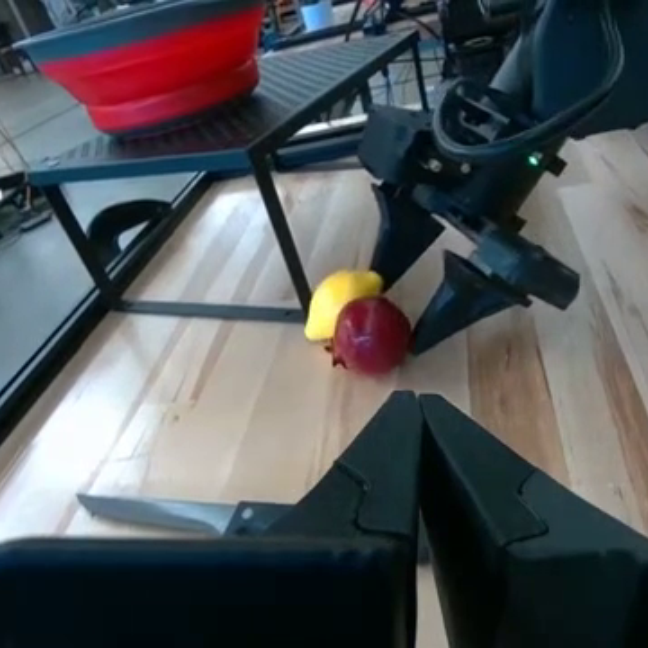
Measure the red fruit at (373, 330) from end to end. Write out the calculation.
True span ≈ 4.8 cm
Edges: (365, 373), (380, 297)
Span in the image = √((380 - 365)² + (373 - 297)²) = 77 px
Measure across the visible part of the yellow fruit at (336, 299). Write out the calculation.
True span ≈ 6.1 cm
Edges: (305, 328), (368, 272)
Span in the image = √((368 - 305)² + (328 - 272)²) = 84 px
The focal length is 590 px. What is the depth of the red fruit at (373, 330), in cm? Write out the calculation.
Depth = focal length × true span / span in the image = 590 × 4.8 / 77 = 36.8 cm
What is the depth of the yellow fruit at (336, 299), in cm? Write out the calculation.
Depth = focal length × true span / span in the image = 590 × 6.1 / 84 = 42.8 cm
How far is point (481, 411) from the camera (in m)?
0.322
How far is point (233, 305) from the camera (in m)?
0.496
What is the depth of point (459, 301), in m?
0.352
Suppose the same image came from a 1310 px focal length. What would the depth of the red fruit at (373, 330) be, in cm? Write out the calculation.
Depth = focal length × true span / span in the image = 1310 × 4.8 / 77 = 81.7 cm
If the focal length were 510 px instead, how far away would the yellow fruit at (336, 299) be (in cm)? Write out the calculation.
Depth = focal length × true span / span in the image = 510 × 6.1 / 84 = 37.0 cm
